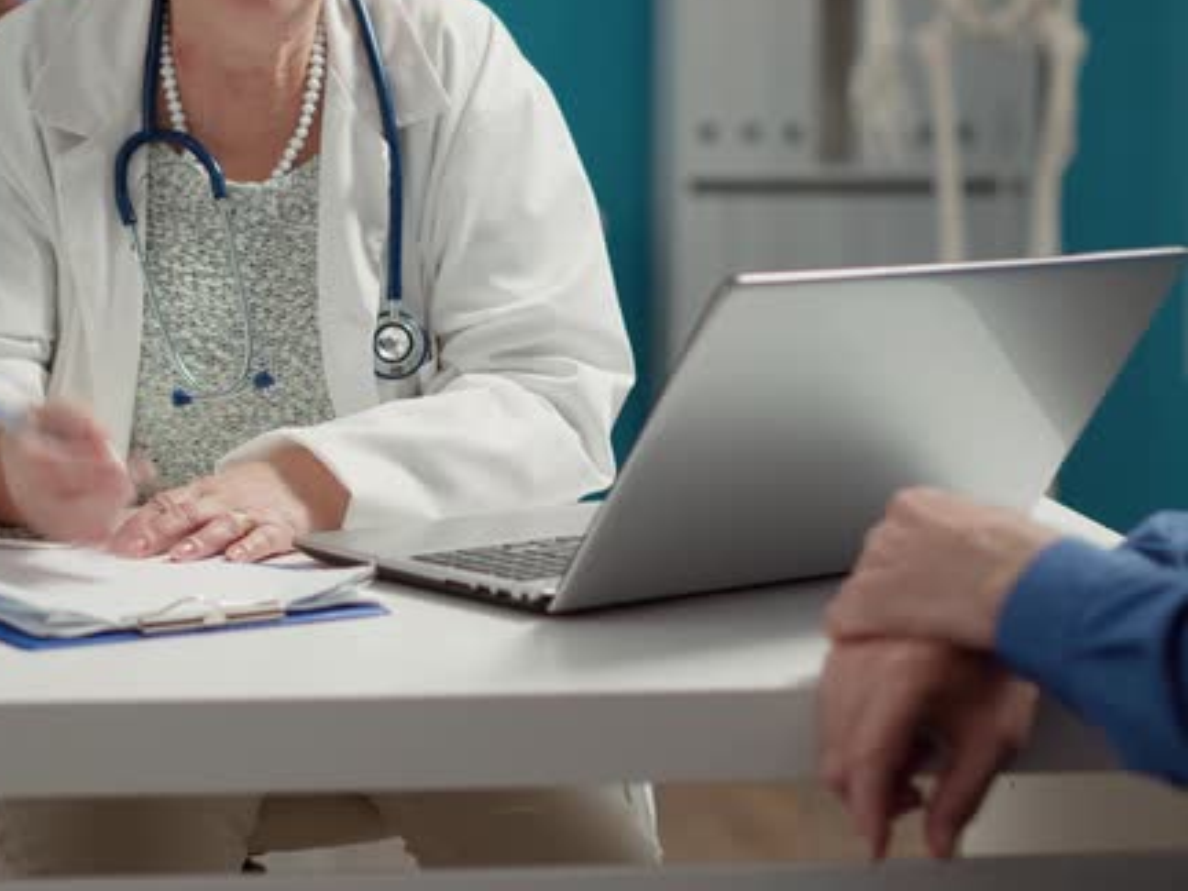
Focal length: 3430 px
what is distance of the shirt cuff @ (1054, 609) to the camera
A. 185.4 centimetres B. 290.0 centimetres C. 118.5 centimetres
A. 185.4 centimetres
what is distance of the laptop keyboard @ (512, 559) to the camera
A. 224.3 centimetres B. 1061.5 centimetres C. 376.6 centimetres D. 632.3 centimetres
A. 224.3 centimetres
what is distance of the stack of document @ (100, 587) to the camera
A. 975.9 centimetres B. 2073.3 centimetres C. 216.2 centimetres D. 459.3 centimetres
C. 216.2 centimetres
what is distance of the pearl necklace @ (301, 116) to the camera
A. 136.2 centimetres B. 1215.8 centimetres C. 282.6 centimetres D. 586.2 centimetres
C. 282.6 centimetres
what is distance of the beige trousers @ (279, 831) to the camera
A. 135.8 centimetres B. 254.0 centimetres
B. 254.0 centimetres
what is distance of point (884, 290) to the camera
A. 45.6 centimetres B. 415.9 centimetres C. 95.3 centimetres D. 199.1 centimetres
D. 199.1 centimetres
